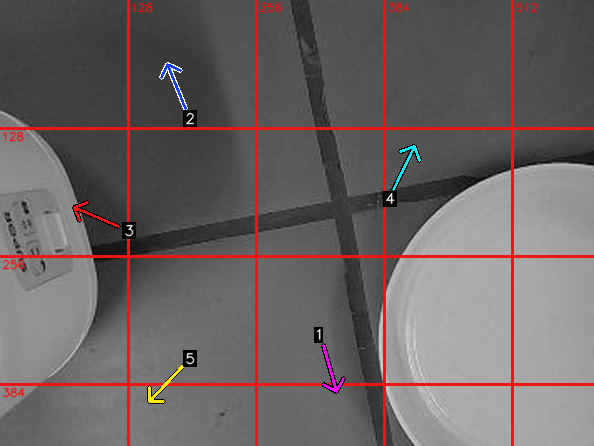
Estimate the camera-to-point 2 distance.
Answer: ~45.7 cm.
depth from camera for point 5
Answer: ~48.0 cm.
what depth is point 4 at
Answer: ~45.0 cm.
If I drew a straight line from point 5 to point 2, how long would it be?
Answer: ~20.2 cm.
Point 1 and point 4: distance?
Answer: ~15.6 cm.
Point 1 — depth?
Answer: ~47.0 cm.
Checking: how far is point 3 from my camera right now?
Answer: ~43.4 cm.
